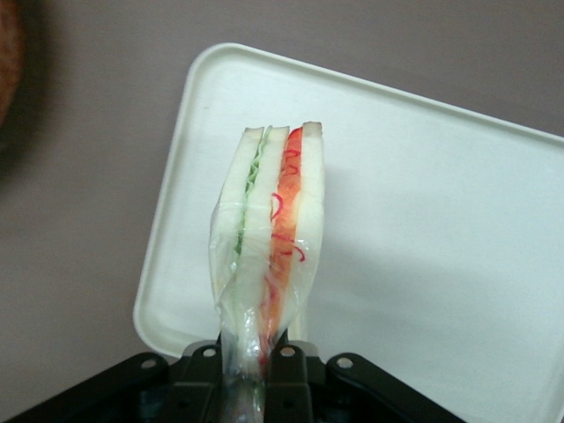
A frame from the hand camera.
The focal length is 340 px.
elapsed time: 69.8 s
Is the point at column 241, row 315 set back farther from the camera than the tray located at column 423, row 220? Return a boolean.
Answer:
False
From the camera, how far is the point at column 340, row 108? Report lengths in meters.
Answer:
0.275 metres.
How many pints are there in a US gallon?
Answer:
Eight pints
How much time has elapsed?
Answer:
The elapsed time is 69.8 seconds.
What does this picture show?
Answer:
A black gripper holds a sandwich in clear plastic wrap over a white tray on a grey surface.
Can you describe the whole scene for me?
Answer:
A robot-style gripper with black jaws reaches in from the bottom of the view and holds a sandwich wrapped in clear plastic. Behind the sandwich is a white tray with rounded corners, resting on a plain grey surface. Part of a brownish, rounded object shows at the left edge.
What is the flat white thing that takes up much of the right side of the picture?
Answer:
A white tray
